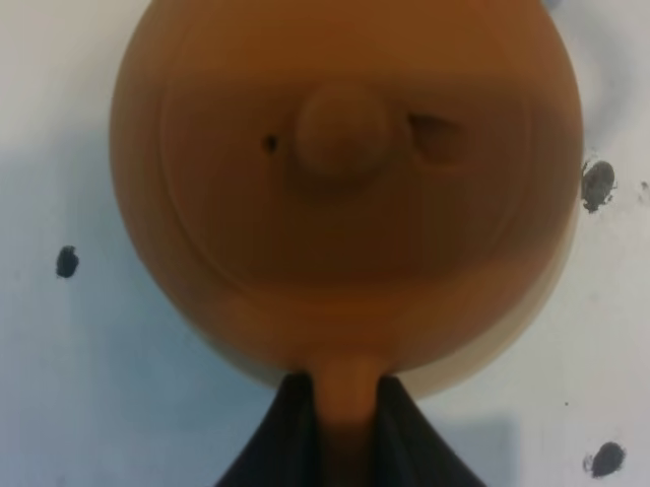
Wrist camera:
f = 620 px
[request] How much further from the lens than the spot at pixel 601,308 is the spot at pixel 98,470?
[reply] 2.5 centimeters
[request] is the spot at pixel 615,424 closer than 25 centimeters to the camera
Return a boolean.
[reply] true
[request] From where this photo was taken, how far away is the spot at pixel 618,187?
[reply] 15.9 centimeters
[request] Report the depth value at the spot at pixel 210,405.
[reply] 18.0 centimeters
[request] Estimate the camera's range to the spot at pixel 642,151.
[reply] 15.7 centimeters
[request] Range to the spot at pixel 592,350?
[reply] 16.4 centimeters
